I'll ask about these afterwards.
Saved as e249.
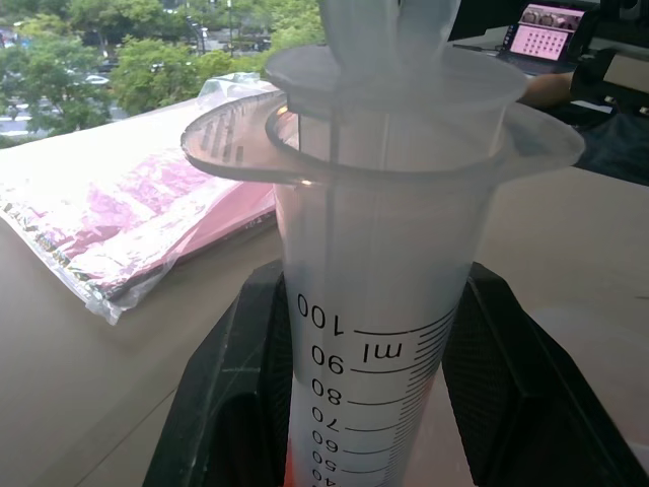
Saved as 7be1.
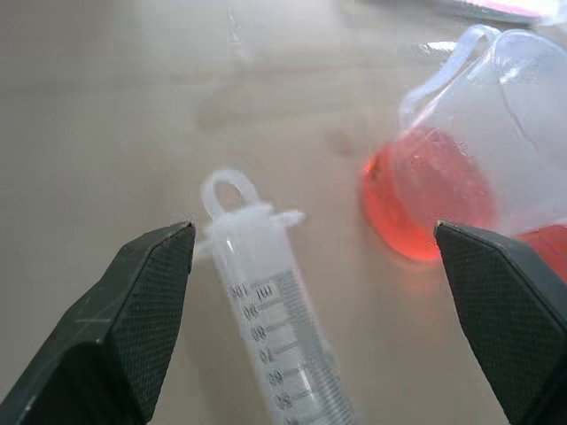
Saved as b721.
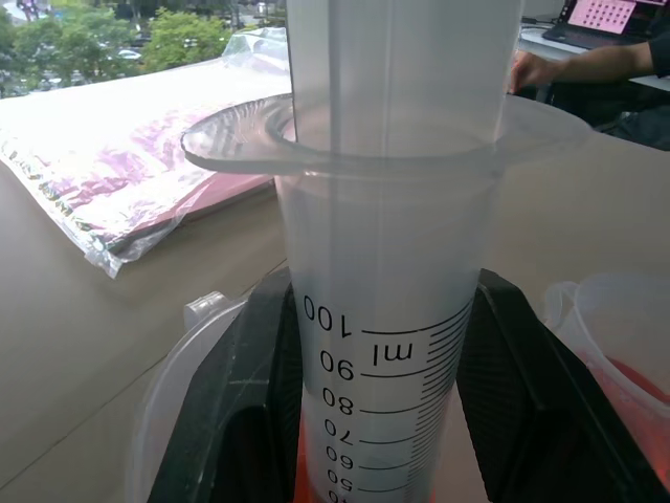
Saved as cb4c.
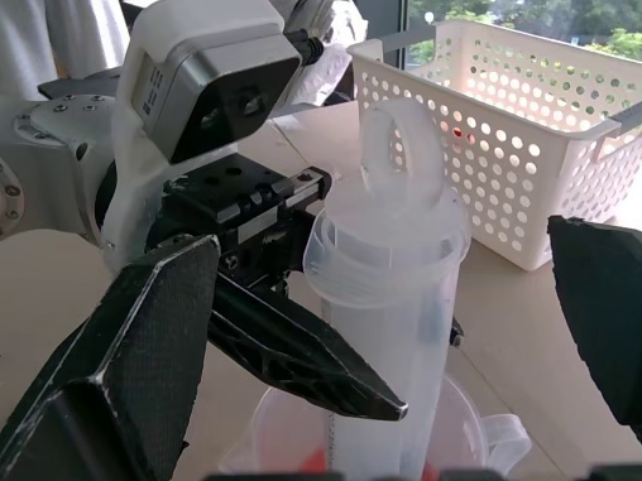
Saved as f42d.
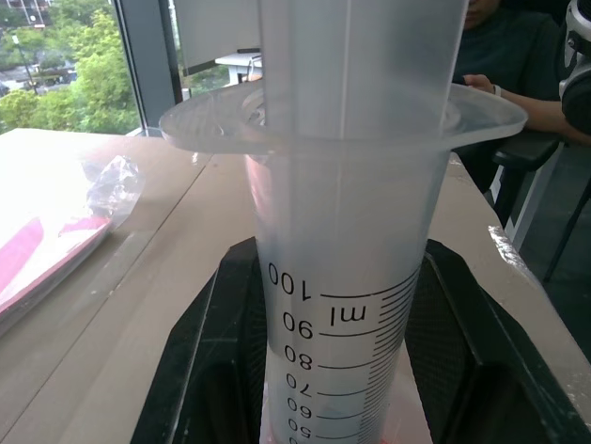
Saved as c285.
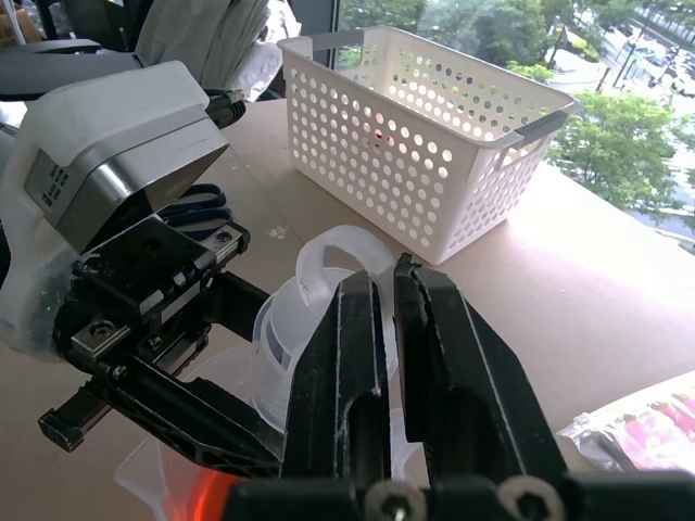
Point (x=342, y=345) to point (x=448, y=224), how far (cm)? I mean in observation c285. 32.9 cm
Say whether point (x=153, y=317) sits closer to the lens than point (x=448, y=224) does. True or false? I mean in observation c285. True
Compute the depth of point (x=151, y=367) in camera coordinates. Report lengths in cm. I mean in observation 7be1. 6.8 cm
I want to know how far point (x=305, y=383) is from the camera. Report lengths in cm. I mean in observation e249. 8.0 cm
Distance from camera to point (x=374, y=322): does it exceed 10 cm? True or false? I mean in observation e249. False
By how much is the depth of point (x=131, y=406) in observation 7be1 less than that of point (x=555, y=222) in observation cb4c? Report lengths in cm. 3.7 cm
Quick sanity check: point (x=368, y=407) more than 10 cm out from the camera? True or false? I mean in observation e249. False
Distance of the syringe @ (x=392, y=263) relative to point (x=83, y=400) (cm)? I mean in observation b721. 22.4 cm
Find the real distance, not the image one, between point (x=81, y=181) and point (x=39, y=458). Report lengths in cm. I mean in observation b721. 23.3 cm
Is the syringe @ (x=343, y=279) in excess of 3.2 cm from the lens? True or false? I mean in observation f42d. True
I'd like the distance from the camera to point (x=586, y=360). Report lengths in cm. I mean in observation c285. 36.3 cm
